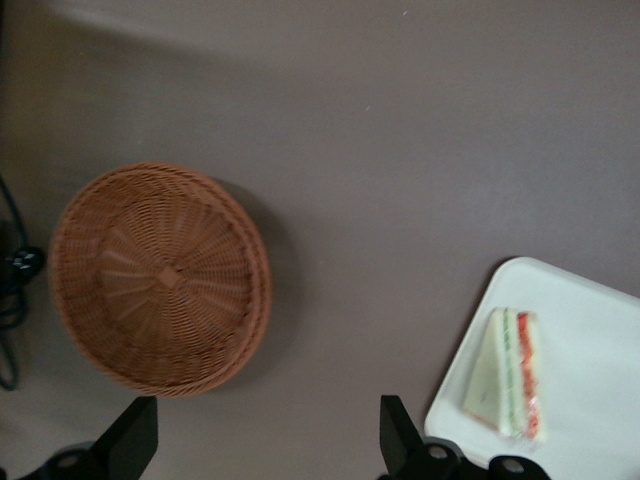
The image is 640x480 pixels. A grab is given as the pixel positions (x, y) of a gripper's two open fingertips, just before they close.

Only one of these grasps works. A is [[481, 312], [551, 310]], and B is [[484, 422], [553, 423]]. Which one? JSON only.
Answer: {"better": "B", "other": "slips"}

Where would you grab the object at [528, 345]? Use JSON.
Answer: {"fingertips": [[479, 379], [553, 379]]}

